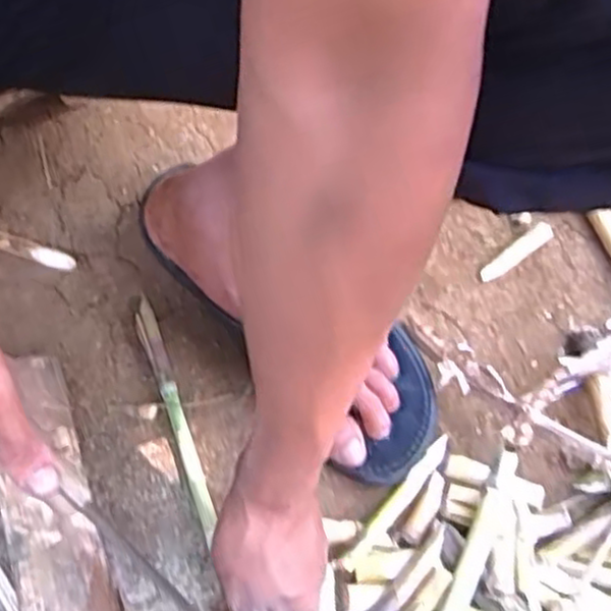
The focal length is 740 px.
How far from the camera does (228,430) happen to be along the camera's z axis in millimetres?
557

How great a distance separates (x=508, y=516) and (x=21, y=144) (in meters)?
0.48

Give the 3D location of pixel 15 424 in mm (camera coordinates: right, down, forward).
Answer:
(-140, 57, 345)

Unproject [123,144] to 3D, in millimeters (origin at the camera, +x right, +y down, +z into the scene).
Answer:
(-158, -140, 615)

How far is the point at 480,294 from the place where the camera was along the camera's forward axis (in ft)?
2.02

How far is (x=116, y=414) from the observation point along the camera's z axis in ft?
1.82

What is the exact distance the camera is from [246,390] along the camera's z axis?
22.17 inches

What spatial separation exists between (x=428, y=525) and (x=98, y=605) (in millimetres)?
229

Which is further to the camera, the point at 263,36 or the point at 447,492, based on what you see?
the point at 447,492

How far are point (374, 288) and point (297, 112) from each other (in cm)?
8.3

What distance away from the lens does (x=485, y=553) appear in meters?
0.53

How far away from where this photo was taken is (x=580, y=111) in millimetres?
294

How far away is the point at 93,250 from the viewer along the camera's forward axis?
0.58m

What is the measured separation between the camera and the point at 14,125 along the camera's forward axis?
61.0cm

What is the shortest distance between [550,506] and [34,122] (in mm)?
504

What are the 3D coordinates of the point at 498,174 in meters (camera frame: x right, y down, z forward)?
(0.079, -0.056, 0.324)

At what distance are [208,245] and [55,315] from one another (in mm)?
164

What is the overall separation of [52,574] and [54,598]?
1.4 centimetres

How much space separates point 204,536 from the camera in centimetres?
53.4
